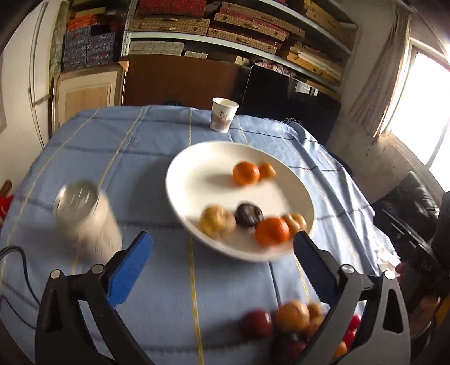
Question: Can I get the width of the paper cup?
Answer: 2.3 inches

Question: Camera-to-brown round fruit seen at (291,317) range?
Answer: 5.6 inches

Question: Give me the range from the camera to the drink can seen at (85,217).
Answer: 4.5 inches

